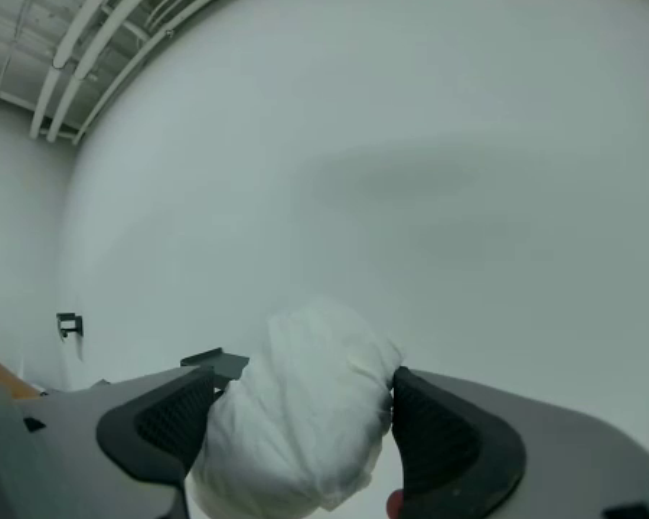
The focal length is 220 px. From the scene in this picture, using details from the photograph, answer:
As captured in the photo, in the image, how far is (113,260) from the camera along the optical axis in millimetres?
505

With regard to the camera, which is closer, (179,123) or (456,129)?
(456,129)

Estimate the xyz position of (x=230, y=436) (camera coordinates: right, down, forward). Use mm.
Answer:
(-34, 67, 64)

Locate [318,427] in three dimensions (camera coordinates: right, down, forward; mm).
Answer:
(-1, 57, 64)

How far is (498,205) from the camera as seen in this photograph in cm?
22.7

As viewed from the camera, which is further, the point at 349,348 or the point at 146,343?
the point at 146,343

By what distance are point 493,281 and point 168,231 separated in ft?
1.911

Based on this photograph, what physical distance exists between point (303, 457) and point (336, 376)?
0.101 ft

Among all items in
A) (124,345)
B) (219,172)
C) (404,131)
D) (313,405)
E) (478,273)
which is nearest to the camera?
(313,405)

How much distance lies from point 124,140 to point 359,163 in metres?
0.957

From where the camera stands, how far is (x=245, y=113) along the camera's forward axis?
0.368 m

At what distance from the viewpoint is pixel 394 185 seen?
27.0 cm

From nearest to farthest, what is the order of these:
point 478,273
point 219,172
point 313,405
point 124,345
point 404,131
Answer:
1. point 313,405
2. point 478,273
3. point 404,131
4. point 219,172
5. point 124,345

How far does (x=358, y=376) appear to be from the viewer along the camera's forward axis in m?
0.077

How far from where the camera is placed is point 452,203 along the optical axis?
24.6 centimetres

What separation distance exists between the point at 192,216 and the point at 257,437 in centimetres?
43.0

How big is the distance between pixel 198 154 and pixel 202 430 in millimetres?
504

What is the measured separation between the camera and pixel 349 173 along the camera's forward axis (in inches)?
11.41

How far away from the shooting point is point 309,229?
30.2 centimetres

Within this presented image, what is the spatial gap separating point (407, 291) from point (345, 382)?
204 millimetres

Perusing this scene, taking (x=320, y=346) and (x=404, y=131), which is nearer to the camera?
(x=320, y=346)

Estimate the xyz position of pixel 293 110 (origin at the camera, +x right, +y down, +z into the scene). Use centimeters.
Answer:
(-4.9, -26.0, 33.1)

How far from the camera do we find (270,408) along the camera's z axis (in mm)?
68
